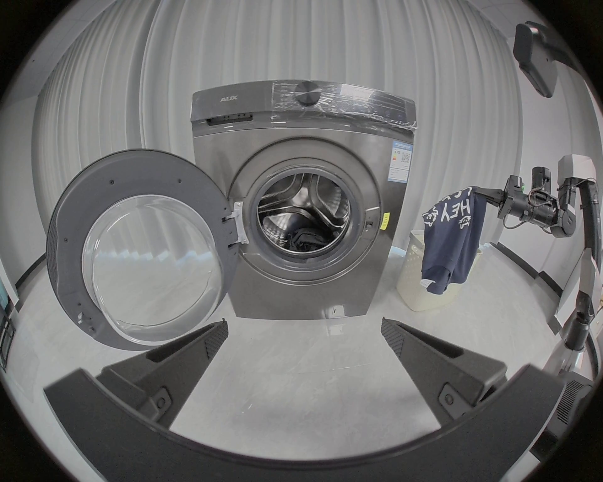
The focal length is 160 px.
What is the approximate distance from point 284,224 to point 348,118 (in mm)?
541

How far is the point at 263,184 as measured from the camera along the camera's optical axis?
401mm

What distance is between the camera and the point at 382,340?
57.9cm

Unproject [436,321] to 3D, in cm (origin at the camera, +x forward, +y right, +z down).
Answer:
(61.8, 67.9, 41.2)

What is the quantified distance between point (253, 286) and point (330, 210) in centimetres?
47.4

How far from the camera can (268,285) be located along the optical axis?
56.2cm

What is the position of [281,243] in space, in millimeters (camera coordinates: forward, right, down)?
(720, -87, 17)

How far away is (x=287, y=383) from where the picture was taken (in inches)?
17.43

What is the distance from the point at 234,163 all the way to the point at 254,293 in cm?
44.9

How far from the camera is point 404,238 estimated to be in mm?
1141

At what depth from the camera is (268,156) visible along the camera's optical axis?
14.72 inches

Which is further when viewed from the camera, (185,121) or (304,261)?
(185,121)

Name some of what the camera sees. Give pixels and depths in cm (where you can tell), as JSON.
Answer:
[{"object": "machine", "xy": [308, 207], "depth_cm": 73.2}, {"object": "open door", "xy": [144, 251]}]

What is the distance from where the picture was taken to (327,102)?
0.984 ft

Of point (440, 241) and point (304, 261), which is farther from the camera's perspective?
point (304, 261)

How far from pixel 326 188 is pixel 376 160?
33.3cm

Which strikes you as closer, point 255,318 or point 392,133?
point 392,133

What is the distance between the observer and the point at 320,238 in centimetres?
62.8
